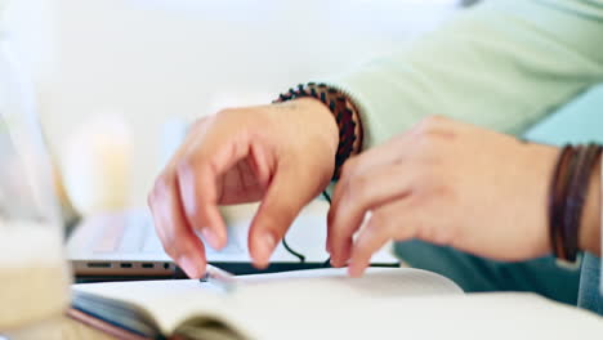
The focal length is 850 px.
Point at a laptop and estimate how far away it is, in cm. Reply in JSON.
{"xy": [150, 256], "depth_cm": 55.3}
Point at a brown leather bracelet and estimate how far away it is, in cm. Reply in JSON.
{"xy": [559, 200], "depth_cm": 44.4}
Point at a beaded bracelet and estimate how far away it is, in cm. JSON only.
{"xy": [339, 113], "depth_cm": 58.6}
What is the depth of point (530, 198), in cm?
44.7
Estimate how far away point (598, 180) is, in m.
0.44
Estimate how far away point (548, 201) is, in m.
0.45
